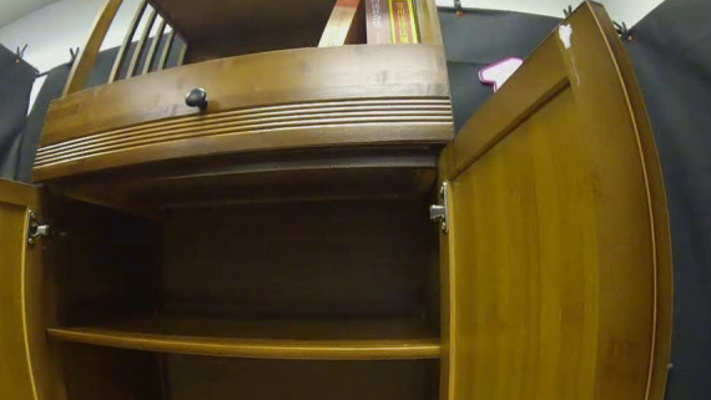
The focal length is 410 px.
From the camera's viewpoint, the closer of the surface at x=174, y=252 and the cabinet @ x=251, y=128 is the cabinet @ x=251, y=128.
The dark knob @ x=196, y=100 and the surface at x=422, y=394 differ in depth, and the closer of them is the dark knob @ x=196, y=100.
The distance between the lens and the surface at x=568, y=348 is 17 cm.
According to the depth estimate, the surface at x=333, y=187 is 60 cm from the camera.
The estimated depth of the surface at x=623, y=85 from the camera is 13 cm.
